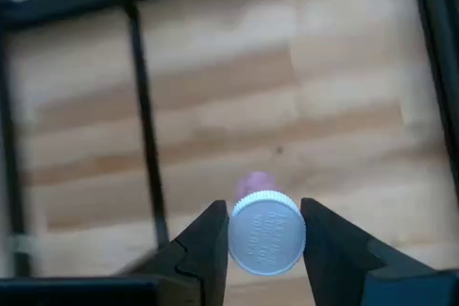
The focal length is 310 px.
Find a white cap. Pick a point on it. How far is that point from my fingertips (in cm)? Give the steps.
Where the fingertips would meet: pixel (266, 212), depth ~ 10.9 cm
White cap: pixel (249, 237), depth ~ 9.6 cm
Ahead = object depth - fingertip depth = 9.6 - 10.9 = -1.3 cm
Right of the fingertips ~ -0.6 cm
Down from the fingertips ~ 0.6 cm
Total distance = sqrt(ahead**2 + right**2 + down**2) = sqrt((-1.3)**2 + (-0.6)**2 + 0.6**2) = 1.6 cm
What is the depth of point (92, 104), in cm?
27.3
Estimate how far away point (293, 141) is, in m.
0.25
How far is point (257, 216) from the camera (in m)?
0.10
